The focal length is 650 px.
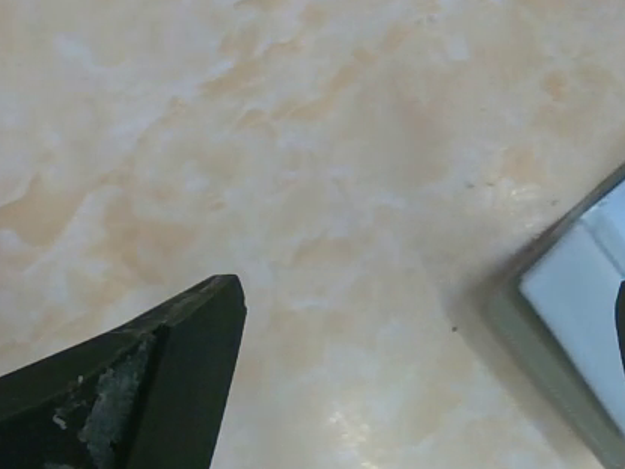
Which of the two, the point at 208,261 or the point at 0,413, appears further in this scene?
the point at 208,261

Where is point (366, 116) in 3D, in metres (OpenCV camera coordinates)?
(0.028, -0.059, 0.326)

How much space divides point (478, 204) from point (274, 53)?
0.13 m

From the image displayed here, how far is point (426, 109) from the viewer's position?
32.7cm

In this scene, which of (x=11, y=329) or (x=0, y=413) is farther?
(x=11, y=329)

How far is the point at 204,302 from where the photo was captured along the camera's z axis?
130mm

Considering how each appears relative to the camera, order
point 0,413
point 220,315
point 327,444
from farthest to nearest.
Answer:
point 327,444 → point 220,315 → point 0,413

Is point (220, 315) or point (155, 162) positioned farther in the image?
point (155, 162)

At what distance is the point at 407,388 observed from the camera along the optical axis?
318 mm

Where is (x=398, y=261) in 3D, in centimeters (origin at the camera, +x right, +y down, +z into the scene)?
(4.3, 1.3, 32.2)

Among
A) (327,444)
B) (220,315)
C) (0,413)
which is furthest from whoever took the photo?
(327,444)

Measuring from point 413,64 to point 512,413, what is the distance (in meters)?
0.18

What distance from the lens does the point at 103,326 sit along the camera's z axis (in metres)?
0.32

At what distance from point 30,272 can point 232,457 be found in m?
0.12

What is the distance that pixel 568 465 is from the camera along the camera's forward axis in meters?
0.32

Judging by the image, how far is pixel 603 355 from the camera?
0.949 ft

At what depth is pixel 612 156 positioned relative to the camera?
1.070 ft

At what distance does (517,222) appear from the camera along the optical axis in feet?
1.06

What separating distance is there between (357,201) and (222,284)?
0.19m

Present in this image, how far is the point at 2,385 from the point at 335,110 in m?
0.25

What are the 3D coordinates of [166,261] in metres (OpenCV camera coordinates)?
(-0.066, 0.012, 0.321)

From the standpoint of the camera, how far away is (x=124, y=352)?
0.339 ft

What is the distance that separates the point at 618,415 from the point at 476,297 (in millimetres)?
86
